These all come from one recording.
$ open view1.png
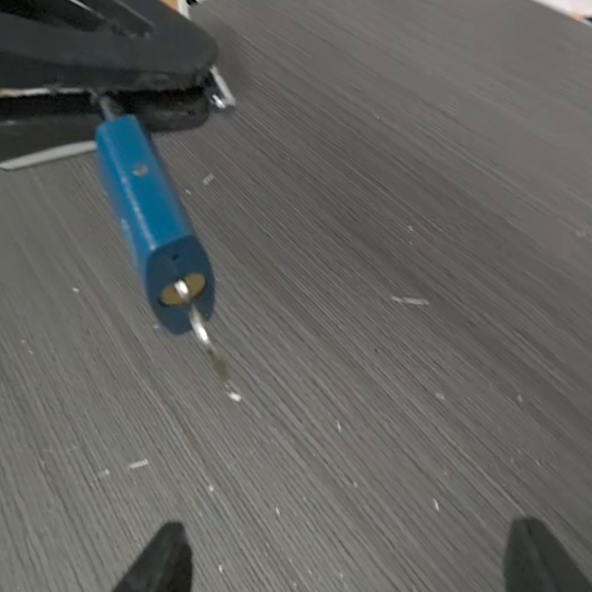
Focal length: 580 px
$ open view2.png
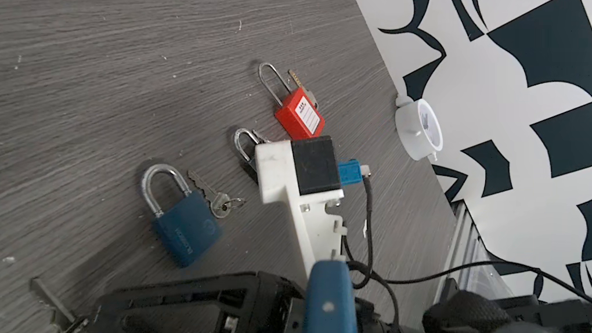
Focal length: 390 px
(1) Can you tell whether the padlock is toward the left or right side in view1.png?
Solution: Left
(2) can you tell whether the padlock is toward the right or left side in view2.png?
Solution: Left
